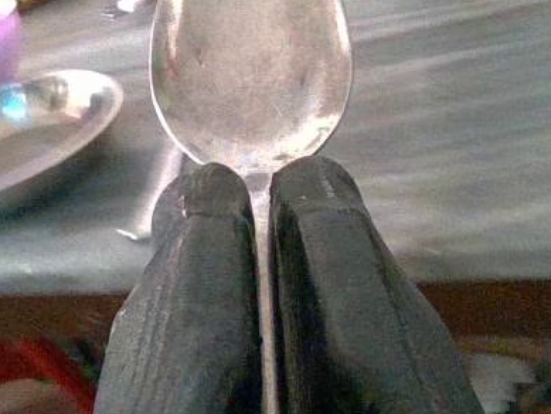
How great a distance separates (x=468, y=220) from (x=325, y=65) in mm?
119

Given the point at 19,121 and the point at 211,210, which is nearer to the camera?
the point at 211,210

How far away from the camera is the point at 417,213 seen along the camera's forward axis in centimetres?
23.0

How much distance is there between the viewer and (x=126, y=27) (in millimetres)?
481

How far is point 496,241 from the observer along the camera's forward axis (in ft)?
0.700

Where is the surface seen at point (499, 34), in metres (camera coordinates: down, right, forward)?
(-0.101, 0.130, 0.339)

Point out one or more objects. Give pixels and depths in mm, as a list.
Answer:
- spoon [251, 33]: 126 mm

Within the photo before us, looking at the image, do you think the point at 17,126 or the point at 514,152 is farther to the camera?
the point at 17,126

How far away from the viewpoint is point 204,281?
6.4 cm

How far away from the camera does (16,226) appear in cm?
26.4

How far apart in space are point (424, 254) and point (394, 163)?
0.054 metres

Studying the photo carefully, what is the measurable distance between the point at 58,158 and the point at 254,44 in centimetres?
16.6

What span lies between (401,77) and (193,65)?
213mm

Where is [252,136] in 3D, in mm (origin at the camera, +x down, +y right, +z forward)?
(-16, -5, 127)

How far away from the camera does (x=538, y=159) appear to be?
24.2 cm

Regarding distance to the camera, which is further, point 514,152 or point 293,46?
point 514,152

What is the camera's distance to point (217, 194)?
8.3cm

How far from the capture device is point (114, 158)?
29.5 centimetres
